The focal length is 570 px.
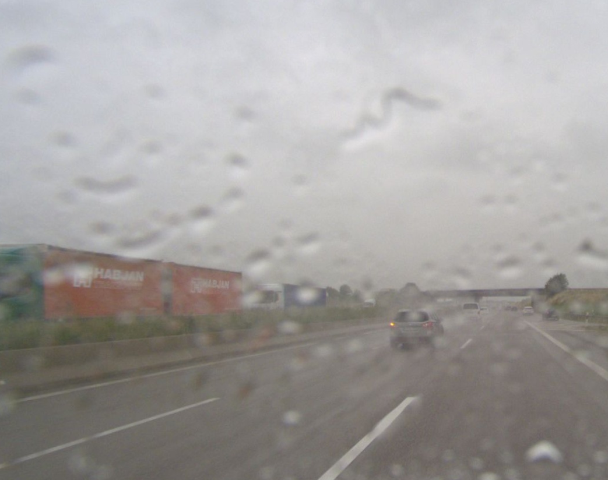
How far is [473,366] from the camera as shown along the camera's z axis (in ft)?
44.9

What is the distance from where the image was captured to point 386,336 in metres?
19.3

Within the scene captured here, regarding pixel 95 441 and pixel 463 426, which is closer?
pixel 463 426

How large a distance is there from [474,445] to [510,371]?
7307 millimetres

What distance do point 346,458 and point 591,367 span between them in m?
9.09

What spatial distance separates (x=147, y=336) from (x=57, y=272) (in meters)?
8.39

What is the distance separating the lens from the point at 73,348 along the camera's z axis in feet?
50.7

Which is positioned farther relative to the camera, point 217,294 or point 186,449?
point 217,294

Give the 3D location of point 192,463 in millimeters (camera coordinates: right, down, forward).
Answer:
(-1048, 2223, 6076)

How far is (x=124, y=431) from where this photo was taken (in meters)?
8.29

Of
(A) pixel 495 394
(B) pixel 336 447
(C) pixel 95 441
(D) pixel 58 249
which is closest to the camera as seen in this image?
(B) pixel 336 447

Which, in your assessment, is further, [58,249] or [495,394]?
[58,249]

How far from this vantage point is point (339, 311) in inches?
1502

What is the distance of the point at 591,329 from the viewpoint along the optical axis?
1256 inches

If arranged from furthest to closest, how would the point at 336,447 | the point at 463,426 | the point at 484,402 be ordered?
the point at 484,402 > the point at 463,426 > the point at 336,447

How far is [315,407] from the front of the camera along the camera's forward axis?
8.99m

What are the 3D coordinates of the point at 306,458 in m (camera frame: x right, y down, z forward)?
(0.04, 2.22, 5.91)

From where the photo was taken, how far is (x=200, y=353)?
65.8 ft

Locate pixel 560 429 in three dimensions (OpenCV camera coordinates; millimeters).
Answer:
(3014, 2234, 6101)

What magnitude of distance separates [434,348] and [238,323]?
27.2 ft

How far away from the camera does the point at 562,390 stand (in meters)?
9.22

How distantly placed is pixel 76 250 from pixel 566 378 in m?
21.3

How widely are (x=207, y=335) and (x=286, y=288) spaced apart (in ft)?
124
